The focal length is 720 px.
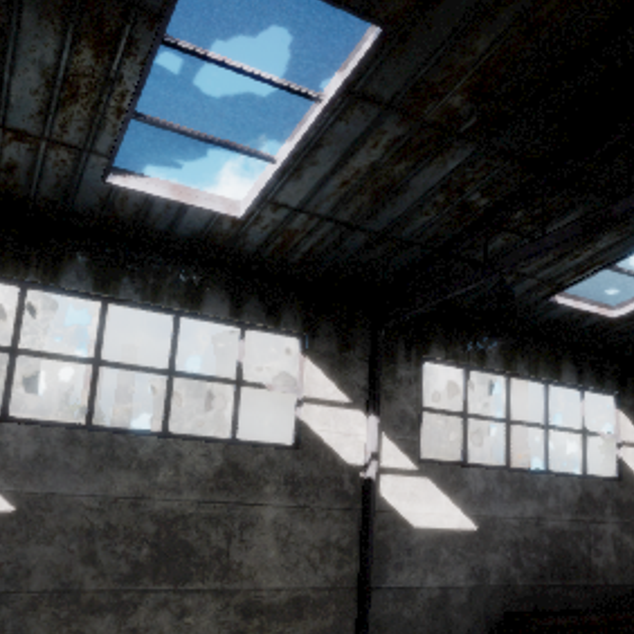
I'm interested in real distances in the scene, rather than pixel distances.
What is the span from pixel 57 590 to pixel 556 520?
9524 millimetres

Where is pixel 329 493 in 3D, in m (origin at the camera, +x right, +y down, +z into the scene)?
(0.27, 3.13, 12.48)

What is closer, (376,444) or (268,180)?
(268,180)

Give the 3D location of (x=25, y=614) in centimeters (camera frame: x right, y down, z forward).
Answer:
(-391, 414, 1027)

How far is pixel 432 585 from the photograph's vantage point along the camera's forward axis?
1285cm

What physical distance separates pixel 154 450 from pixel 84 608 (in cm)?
242

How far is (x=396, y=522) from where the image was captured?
42.2ft

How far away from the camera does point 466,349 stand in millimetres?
14438

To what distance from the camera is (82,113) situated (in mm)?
9342

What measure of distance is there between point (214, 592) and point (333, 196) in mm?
6361

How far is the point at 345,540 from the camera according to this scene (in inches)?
487

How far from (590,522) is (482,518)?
2983mm

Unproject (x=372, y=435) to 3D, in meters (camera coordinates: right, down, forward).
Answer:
(1.05, 2.17, 12.82)

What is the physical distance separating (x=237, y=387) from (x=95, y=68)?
5502mm

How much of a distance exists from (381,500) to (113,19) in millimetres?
8598

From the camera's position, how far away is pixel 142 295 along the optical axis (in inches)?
474

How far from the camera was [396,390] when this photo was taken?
13.5 m

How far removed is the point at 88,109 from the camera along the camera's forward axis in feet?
30.3

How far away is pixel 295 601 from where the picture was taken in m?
11.8
